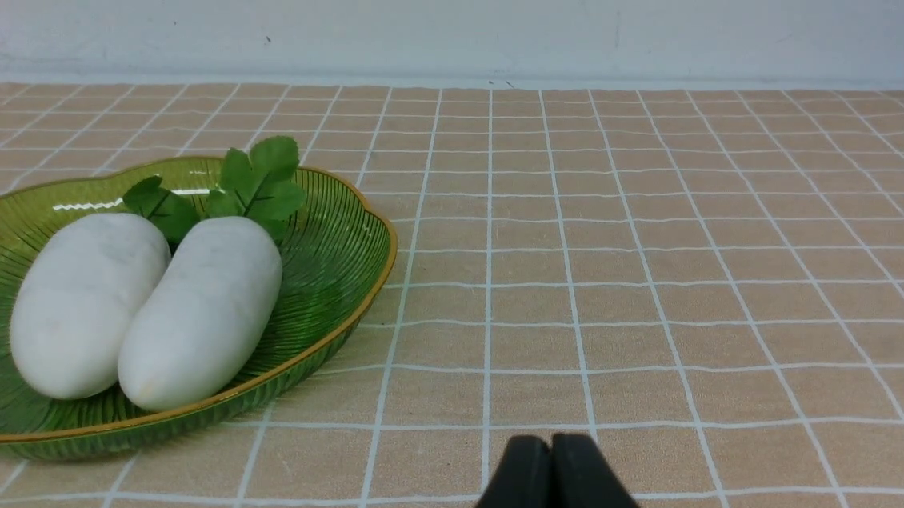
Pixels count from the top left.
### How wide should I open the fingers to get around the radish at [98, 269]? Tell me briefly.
Somewhere near 5.1 cm.

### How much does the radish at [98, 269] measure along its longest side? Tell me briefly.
9.1 cm end to end.

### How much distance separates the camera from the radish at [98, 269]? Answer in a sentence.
The radish at [98, 269] sits about 31.2 cm away.

